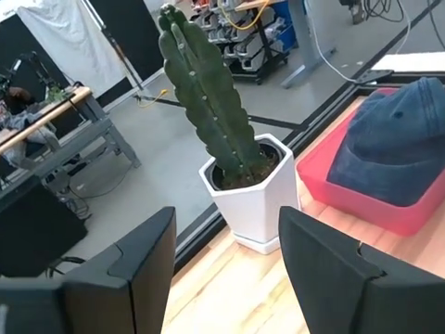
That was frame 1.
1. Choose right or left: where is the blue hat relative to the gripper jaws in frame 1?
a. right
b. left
a. right
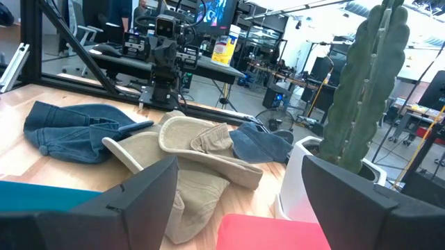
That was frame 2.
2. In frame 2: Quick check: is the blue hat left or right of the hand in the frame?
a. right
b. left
b. left
